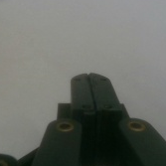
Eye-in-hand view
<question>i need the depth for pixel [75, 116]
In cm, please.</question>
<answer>Estimated at 8.1 cm.</answer>
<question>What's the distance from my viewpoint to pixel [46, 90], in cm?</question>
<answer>About 18.9 cm.</answer>
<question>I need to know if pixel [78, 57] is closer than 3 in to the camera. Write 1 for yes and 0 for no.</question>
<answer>0</answer>
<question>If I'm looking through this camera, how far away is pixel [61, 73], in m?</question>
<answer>Pixel [61, 73] sits about 0.199 m away.</answer>
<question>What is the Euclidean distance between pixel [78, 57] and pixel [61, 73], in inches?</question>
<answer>It's about 1.0 in.</answer>
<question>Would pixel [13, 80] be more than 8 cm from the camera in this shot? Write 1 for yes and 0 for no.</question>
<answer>1</answer>
